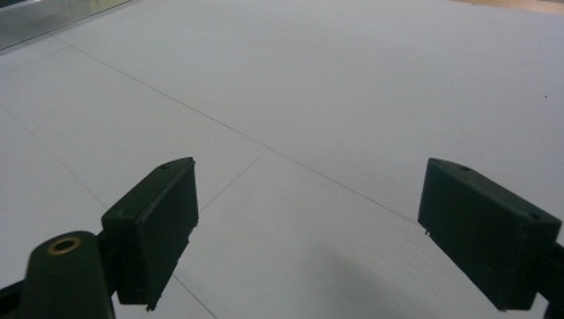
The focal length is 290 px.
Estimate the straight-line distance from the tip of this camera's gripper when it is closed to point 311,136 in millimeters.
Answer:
89

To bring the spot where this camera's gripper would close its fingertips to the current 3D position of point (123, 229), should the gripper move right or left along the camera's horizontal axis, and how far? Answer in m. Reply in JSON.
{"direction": "left", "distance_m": 0.044}

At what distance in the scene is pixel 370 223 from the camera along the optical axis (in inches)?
5.90

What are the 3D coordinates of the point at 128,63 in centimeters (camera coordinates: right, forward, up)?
(-15.5, 29.1, 9.7)

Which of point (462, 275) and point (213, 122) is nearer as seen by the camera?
point (462, 275)

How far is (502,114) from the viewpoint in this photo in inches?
7.78

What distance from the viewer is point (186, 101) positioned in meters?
0.237

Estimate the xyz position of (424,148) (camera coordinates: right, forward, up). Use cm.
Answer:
(9.1, 18.2, 0.7)

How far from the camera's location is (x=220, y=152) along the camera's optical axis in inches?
7.65

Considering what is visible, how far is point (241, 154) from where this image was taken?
19.1 centimetres

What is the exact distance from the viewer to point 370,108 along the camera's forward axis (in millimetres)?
213

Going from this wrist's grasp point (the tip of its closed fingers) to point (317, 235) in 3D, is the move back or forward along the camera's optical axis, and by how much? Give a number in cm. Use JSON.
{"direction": "forward", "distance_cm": 3.6}

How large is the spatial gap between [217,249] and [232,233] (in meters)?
0.011

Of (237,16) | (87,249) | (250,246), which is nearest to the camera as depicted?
(87,249)

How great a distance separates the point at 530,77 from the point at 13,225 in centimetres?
36.7

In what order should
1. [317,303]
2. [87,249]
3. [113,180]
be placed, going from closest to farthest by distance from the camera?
[87,249]
[317,303]
[113,180]

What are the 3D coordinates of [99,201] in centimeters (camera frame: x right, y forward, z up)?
(-11.0, 17.4, -2.6)

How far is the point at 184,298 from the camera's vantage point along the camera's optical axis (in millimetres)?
132

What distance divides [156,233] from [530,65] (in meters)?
0.299

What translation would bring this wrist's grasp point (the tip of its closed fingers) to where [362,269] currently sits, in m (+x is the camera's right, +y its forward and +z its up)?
(0.029, 0.022, -0.045)

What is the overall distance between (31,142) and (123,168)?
90 millimetres

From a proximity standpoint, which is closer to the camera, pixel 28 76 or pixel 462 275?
pixel 462 275

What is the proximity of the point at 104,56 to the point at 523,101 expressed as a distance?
0.382 meters

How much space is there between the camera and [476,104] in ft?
0.678

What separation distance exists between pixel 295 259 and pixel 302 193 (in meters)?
0.040

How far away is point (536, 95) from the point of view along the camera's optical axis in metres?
0.208
